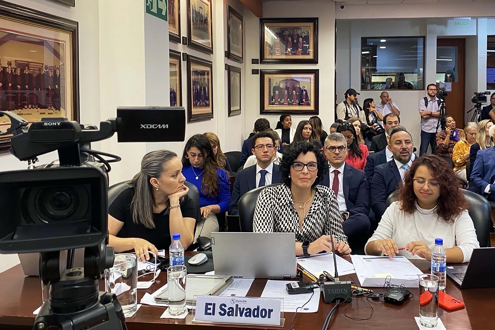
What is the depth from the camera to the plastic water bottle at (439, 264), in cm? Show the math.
Edge pixels: (439, 238), (439, 290)
Actual size across the view ~ 21.1 cm
Size in the image = 290 - 238 = 52 px
Focal length ~ 490 px
Distance = focal length * actual size / size in the image = 490 * 21.1 / 52 = 198.8 cm
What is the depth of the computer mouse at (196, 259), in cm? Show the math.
Edge pixels: (188, 263), (206, 255)
Actual size across the view ~ 9.1 cm
Size in the image = sqrt((206 - 188)**2 + (263 - 255)**2) = 20 px
Distance = focal length * actual size / size in the image = 490 * 9.1 / 20 = 222.9 cm
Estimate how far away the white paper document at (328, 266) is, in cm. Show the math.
Edge pixels: (301, 267), (351, 263)
Actual size across the view ~ 22.7 cm
Size in the image = sqrt((351 - 301)**2 + (267 - 263)**2) = 50 px
Distance = focal length * actual size / size in the image = 490 * 22.7 / 50 = 222.5 cm
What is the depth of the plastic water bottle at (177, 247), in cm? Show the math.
Edge pixels: (176, 233), (176, 265)
Actual size across the view ~ 13.9 cm
Size in the image = 265 - 233 = 32 px
Distance = focal length * actual size / size in the image = 490 * 13.9 / 32 = 212.8 cm
